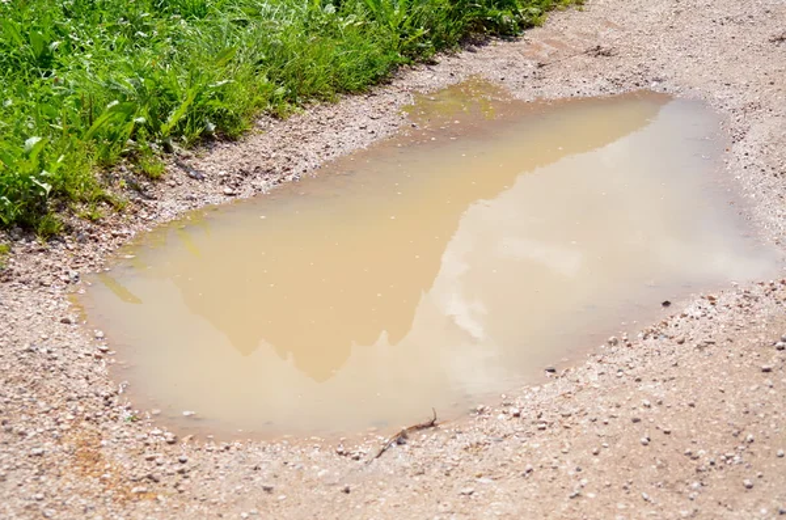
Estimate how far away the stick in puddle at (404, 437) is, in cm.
461.7
